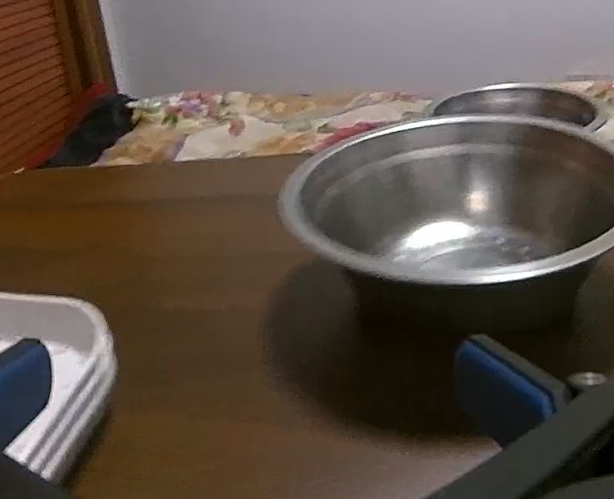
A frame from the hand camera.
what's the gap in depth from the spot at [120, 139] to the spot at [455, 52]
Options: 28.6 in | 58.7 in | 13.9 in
28.6 in
